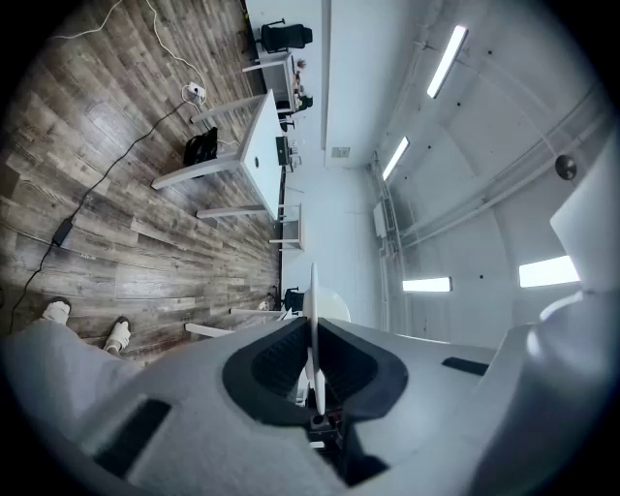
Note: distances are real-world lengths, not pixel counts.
### How far are the point at 380,180 and the point at 216,271 from each other? No need to be exact.
4.3m

### When you look at this picture and think about how far things are from the camera, which would you say is nearer, the point at 319,116 or the point at 216,271?
the point at 216,271

### Give me the depth of the point at 275,277. No need to be exact.
3.5m

